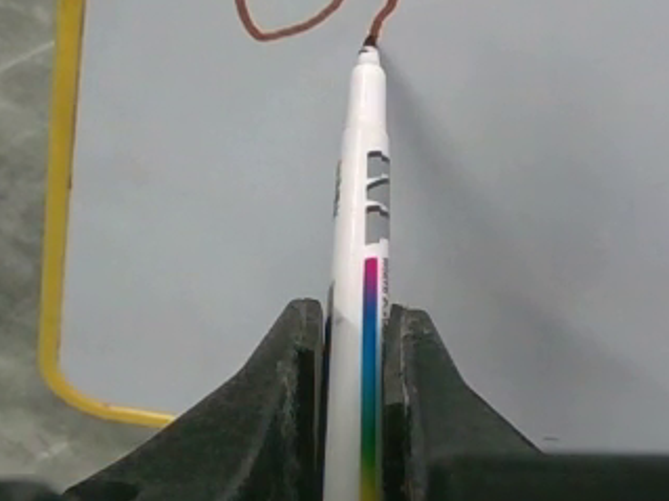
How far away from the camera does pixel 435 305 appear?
27.9 cm

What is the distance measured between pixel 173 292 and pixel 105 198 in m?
0.038

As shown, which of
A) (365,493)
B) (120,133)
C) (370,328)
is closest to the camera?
(365,493)

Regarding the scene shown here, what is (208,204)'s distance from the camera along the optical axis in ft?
0.837

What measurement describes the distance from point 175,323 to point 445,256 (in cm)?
8.7

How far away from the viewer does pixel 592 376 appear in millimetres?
299

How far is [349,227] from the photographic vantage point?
0.520 feet

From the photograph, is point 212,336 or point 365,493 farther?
point 212,336

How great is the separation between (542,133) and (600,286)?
61 mm

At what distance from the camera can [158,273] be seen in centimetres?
27.3

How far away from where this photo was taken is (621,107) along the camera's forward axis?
0.747 feet

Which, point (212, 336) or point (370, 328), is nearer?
point (370, 328)

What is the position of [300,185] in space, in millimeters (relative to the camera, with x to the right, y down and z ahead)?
(-9, -18, 249)

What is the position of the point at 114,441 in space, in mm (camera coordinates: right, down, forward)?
(-79, 69, 338)

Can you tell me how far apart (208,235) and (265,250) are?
17 millimetres

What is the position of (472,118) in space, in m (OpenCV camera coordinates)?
(0.036, -0.034, 0.233)

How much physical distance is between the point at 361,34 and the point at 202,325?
0.369 ft

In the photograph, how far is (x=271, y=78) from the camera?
228mm

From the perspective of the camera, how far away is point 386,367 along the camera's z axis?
132 mm

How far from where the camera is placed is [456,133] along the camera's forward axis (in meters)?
0.236

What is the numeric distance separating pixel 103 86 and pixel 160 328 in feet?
0.284

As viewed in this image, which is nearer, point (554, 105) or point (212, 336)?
point (554, 105)

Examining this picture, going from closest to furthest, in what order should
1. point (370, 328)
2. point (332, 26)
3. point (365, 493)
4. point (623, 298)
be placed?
point (365, 493), point (370, 328), point (332, 26), point (623, 298)
